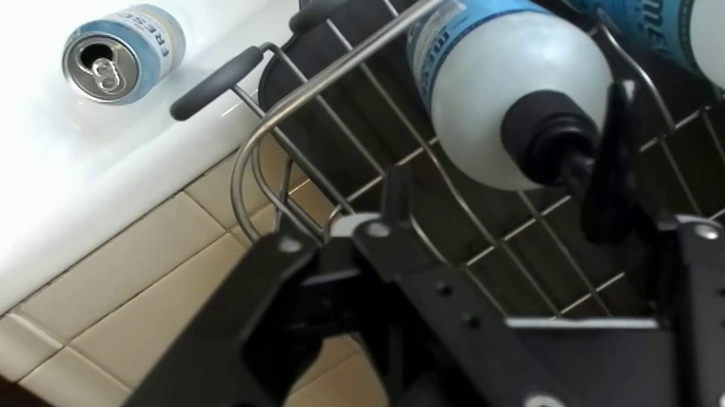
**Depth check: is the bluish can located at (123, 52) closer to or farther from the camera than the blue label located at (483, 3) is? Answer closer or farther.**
farther

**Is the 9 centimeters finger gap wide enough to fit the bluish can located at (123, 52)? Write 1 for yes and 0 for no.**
1

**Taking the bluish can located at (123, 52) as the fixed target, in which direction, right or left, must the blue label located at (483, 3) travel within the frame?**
left

